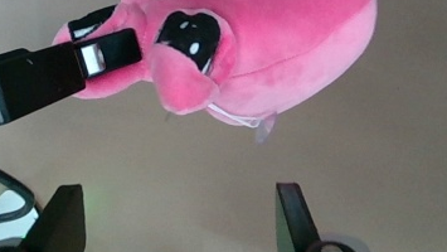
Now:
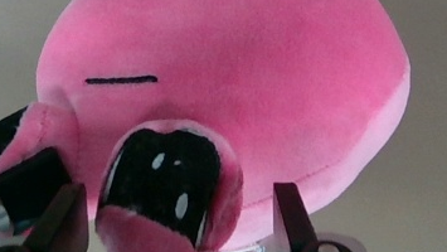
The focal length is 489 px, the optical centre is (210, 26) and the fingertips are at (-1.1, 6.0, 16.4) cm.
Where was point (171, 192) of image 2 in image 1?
[189, 40]
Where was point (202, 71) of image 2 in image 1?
out of view
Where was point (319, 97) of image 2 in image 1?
[293, 8]
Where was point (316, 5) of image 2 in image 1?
out of view
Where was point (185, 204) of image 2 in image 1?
[196, 48]
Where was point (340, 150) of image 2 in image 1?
[307, 45]
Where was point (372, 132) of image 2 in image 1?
[335, 41]
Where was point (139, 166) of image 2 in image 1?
[173, 26]
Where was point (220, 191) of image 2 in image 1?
[220, 48]
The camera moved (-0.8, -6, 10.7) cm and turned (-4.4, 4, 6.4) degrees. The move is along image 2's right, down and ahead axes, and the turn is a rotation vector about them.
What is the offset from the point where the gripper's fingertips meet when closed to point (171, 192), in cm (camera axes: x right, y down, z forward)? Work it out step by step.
Same point in image 1: (189, 40)
Lens distortion: small
Corrected for the turn = (189, 40) rotated by (4.4, -4, -6.4) degrees = (154, 7)
Parallax in y = 7 - 192 = -185 px
Pixels from centre = 7 - 26 = -19 px
Depth = (focal length * move down - pixels from centre * move ahead) / parallax = (489 * (-6) - (-19) * 10.7) / (-185) = (-2934 - (-203.3)) / (-185) = -2730.7 / (-185) = 14.8 cm
Right of the camera = (x - centre x) * depth / focal length = (171 - 210) * 14.8 / 489 = -1.2 cm
Down from the camera = (y - centre y) * depth / focal length = (192 - 26) * 14.8 / 489 = 5.0 cm
From the fingertips = (right, down, depth) - fingertips = (-1.2, 5.0, 14.8) - (-1.1, 6.0, 16.4) = (-0.1, -1.0, -1.6) cm
Between the fingers? maybe
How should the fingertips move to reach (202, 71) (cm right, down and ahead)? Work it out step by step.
Same point in image 1: out of view, so can't triangulate
Depth by eye ≈ 18.4 cm
Right of the camera = (x - centre x) * depth / focal length = (202 - 210) * 18.4 / 489 = -0.3 cm
Down from the camera = (y - centre y) * depth / focal length = (71 - 26) * 18.4 / 489 = 1.7 cm
From the fingertips = (right, down, depth) - fingertips = (-0.3, 1.7, 18.4) - (-1.1, 6.0, 16.4) = (0.8, -4.3, 2.0) cm
Between the fingers? no
